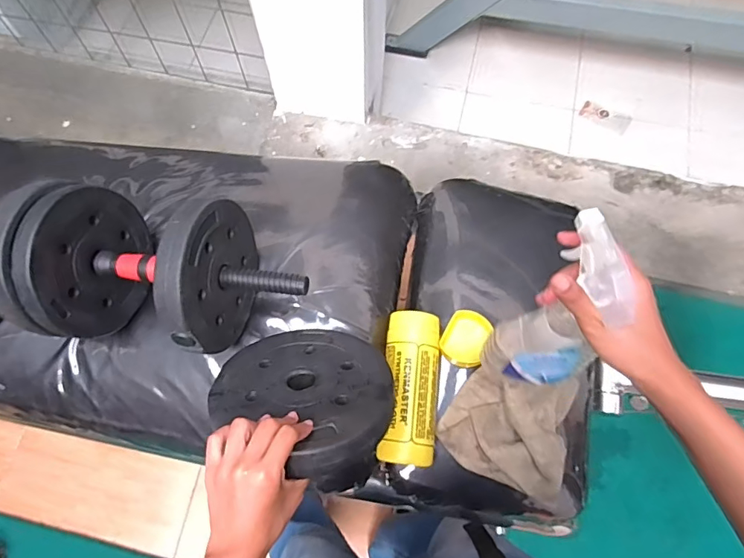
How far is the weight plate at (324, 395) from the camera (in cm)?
50.3
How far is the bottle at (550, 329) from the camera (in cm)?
43.6
